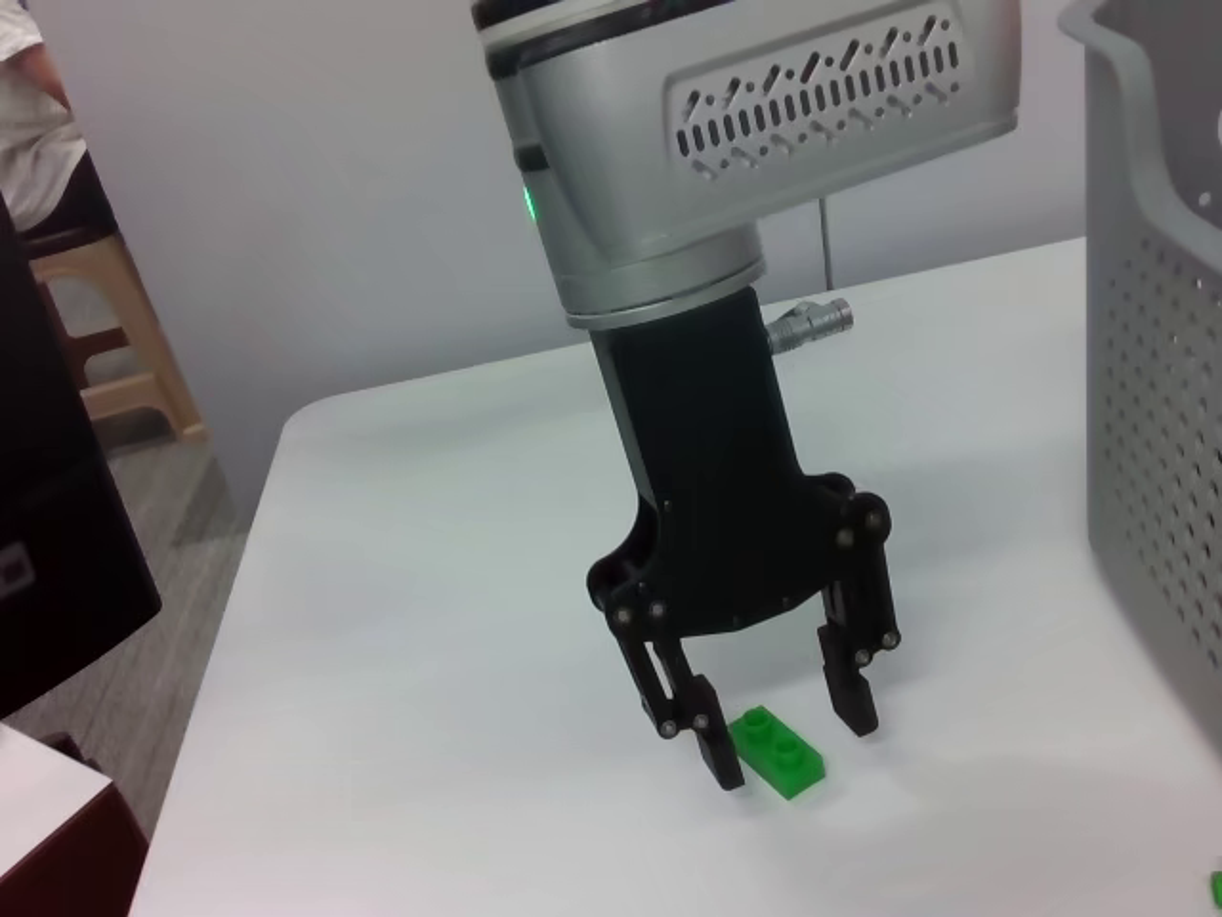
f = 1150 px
Question: After a vertical flip of this frame, where would the perforated grey-green storage bin at 1180,430 appear: right or left?
Answer: right

Question: If the perforated grey-green storage bin at 1180,430 were pushed directly away from the centre of the photo, which way would it move in the image, right or left?
Answer: right

